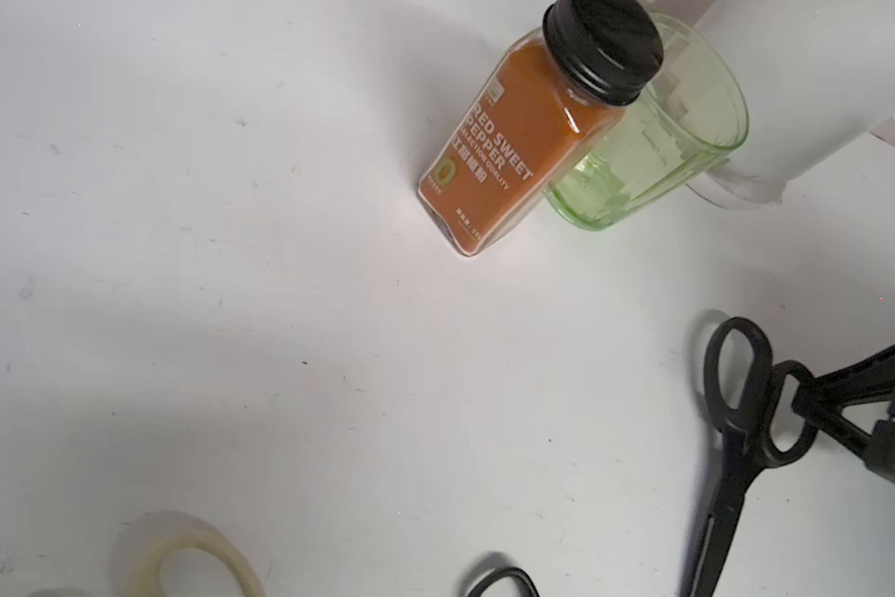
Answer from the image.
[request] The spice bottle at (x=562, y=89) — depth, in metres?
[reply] 0.215 metres
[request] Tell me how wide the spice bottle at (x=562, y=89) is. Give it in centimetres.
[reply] 4.4 centimetres
